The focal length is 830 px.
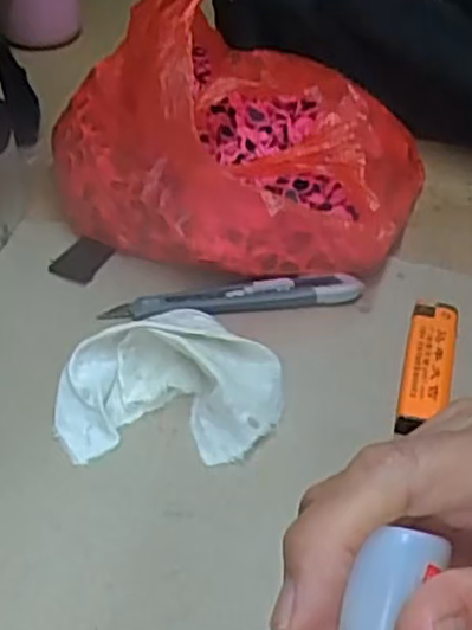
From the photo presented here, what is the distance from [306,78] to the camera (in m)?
0.492

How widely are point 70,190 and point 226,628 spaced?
269mm

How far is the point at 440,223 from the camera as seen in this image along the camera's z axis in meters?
0.498

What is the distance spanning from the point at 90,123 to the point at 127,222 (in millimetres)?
72

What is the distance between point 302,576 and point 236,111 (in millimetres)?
401

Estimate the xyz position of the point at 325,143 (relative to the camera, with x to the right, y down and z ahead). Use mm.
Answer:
(46, -86, 429)

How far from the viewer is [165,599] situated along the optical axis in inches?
12.86

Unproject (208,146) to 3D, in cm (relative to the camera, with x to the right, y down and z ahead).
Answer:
(-1.6, -10.1, 51.5)

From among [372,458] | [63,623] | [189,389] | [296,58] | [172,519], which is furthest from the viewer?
[296,58]

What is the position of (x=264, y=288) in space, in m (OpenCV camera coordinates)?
(0.015, -0.014, 0.438)

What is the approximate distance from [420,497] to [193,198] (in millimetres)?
283

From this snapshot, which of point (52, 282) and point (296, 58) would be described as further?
point (296, 58)

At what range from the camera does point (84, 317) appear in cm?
45.2

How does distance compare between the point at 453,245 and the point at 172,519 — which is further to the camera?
the point at 453,245

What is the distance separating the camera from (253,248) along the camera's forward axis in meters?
0.442

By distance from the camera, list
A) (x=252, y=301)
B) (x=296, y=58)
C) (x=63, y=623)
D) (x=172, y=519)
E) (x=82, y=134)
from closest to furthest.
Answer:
1. (x=63, y=623)
2. (x=172, y=519)
3. (x=252, y=301)
4. (x=82, y=134)
5. (x=296, y=58)

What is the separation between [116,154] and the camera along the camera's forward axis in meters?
0.464

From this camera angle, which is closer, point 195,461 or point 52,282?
point 195,461

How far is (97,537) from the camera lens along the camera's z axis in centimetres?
34.8

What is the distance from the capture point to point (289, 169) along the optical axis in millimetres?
440

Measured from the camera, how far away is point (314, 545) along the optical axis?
0.177 meters

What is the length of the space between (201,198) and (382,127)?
0.119m

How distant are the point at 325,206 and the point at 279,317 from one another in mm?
66
